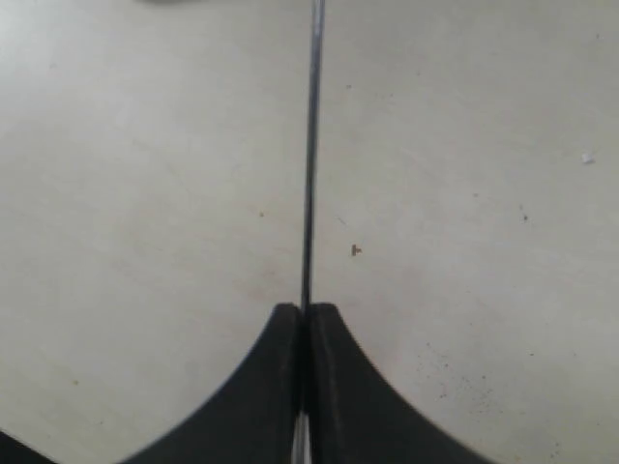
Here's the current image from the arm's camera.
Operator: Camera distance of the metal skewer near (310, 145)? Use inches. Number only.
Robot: 8
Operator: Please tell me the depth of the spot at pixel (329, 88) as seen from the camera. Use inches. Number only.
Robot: 8
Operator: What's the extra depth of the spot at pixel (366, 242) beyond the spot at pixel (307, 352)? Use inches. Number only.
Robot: 4
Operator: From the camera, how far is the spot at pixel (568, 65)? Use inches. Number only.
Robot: 8
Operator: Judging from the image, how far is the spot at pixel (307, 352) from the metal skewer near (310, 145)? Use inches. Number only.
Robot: 5
